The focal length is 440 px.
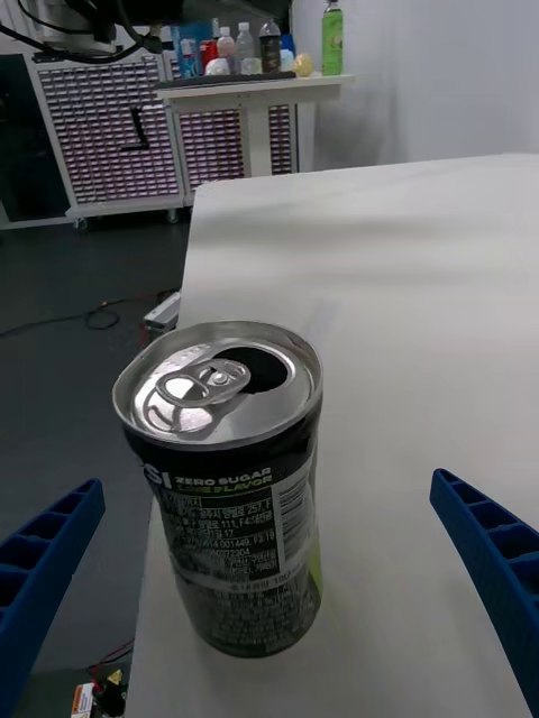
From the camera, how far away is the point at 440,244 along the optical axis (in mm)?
449

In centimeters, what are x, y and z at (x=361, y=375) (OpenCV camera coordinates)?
(6.0, 0.8, 27.6)

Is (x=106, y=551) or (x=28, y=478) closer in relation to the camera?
(x=106, y=551)

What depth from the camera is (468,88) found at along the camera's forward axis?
0.97 meters

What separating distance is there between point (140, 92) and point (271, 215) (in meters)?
2.81

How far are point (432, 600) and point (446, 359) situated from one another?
0.533 ft

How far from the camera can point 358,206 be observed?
57.6cm

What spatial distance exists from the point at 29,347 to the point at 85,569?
47.91 inches

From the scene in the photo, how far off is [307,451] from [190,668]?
0.322 feet

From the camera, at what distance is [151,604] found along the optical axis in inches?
6.43

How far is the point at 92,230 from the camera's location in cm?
329.5

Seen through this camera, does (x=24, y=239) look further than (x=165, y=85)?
Yes

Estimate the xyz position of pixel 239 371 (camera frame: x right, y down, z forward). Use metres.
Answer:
(-0.006, 0.002, 0.112)

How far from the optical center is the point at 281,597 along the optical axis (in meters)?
0.12

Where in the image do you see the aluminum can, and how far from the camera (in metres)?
[225,493], 0.096 metres

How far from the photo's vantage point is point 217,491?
0.315ft

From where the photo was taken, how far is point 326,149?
2.36 metres

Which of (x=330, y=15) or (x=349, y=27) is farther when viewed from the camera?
(x=349, y=27)
